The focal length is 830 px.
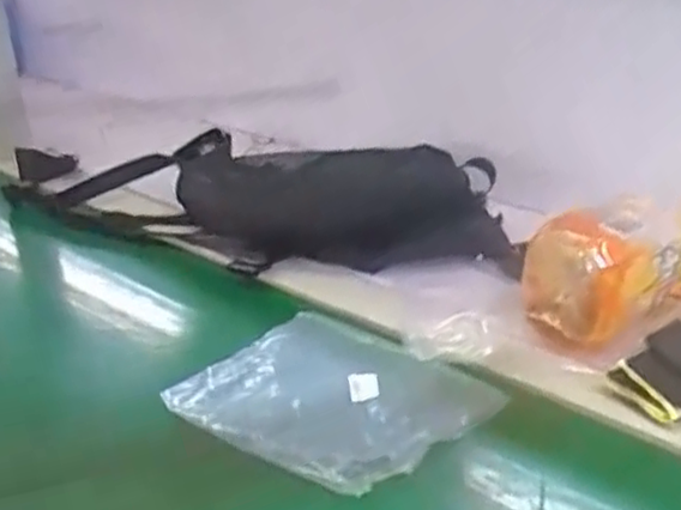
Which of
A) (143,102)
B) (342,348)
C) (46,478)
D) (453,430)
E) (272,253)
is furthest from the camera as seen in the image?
(143,102)

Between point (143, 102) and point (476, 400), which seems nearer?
point (476, 400)

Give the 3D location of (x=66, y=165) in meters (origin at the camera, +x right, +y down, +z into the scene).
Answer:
(-0.335, -0.109, 1.027)

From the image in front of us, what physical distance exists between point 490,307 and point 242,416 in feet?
0.719

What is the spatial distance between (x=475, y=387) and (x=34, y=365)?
112.0 cm

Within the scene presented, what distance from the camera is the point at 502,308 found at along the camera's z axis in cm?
66.9

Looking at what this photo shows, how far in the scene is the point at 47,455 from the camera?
147.6 centimetres

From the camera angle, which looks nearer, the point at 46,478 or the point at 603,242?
the point at 603,242

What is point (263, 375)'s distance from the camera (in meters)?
0.625

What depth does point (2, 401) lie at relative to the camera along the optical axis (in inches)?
62.30

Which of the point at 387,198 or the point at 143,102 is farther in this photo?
the point at 143,102

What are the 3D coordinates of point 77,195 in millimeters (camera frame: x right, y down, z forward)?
(-287, -65, 914)

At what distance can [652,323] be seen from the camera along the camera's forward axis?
0.623 m

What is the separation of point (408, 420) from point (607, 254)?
189mm

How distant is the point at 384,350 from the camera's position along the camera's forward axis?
25.41 inches

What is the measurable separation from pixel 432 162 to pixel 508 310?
231mm

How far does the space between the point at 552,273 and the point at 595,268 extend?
59 mm

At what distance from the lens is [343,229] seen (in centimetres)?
83.5

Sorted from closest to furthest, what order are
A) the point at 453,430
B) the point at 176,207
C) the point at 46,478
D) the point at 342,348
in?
the point at 453,430 < the point at 342,348 < the point at 176,207 < the point at 46,478

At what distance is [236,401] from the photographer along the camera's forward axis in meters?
0.607

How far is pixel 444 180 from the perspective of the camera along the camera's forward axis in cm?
83.9

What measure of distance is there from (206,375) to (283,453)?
113 millimetres

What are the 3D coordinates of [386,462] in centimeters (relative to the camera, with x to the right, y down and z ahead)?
(2.9, 13.3, 52.7)
